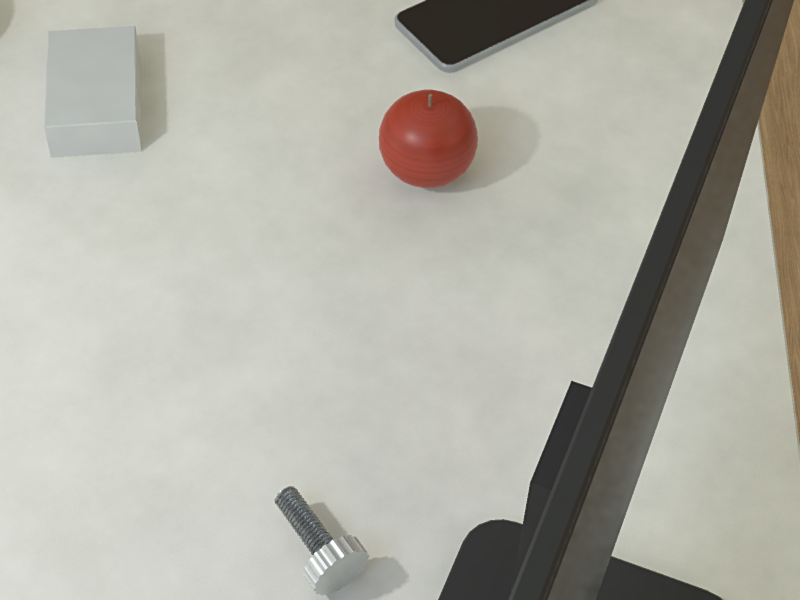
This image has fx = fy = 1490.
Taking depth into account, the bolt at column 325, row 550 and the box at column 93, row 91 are 42 cm apart.
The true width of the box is 7 cm.
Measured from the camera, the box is 109 cm away.
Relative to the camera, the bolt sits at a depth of 86 cm.
